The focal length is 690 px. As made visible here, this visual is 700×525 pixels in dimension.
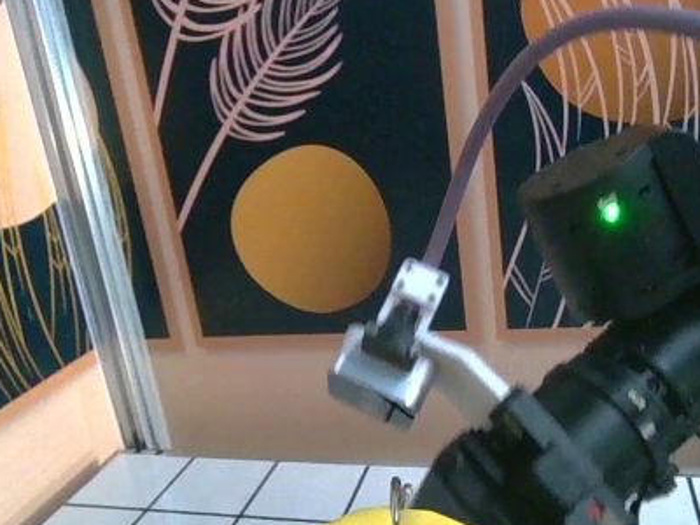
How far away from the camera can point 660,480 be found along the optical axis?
0.858 feet

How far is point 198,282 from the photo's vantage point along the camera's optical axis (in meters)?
0.794

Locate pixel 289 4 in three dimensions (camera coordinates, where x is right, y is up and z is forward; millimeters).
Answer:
(-57, 245, 672)

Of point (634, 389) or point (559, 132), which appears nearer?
point (634, 389)

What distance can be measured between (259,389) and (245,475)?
125 mm

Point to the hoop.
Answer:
(396, 504)

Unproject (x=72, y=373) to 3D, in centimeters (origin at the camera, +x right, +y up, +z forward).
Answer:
(-30.8, -12.4, 77.7)

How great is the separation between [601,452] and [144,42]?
636mm

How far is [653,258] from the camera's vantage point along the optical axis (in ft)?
0.853

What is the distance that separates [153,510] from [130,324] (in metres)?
0.233

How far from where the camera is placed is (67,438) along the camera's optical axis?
761mm

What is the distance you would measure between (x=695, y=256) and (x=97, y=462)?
2.382 feet

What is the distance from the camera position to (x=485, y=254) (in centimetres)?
68.9

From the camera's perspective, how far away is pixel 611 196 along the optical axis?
0.254 meters

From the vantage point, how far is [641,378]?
0.263m

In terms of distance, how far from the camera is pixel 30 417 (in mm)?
711

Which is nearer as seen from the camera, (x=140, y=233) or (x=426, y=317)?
(x=426, y=317)
